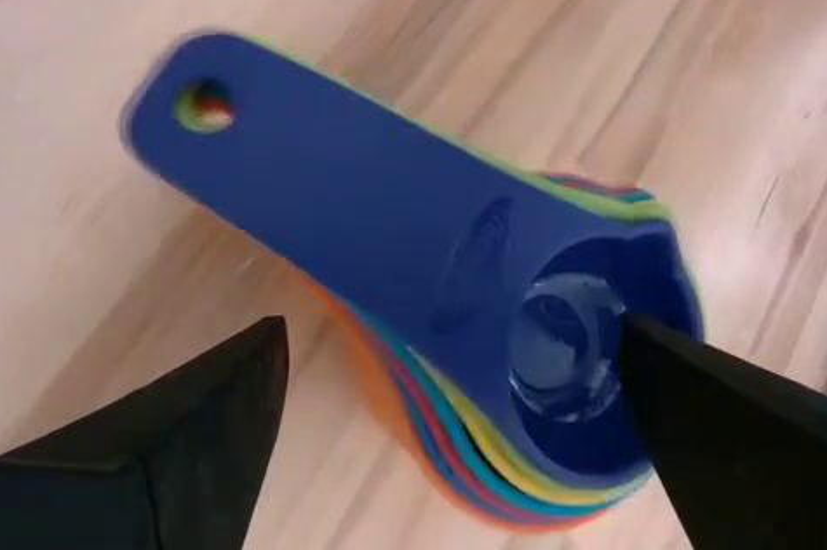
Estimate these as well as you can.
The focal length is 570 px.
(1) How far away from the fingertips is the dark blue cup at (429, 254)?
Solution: It's 0.019 m.
